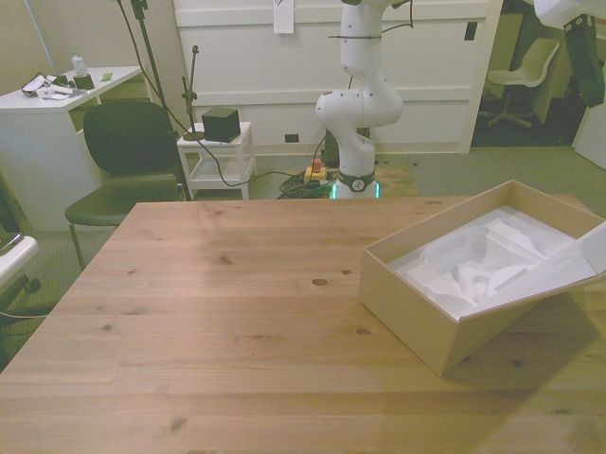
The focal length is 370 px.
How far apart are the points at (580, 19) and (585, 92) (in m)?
0.081
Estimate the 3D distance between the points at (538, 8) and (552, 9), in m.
0.020
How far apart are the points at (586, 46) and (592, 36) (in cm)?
1.3
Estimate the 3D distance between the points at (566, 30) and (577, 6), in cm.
3.2
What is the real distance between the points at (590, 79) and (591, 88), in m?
0.010
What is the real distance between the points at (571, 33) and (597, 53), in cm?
3.7
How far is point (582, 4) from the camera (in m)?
0.413
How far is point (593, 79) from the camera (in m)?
0.425
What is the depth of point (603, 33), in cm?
46.7
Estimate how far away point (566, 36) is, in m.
0.440
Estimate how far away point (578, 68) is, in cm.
43.7
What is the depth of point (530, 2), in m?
0.596
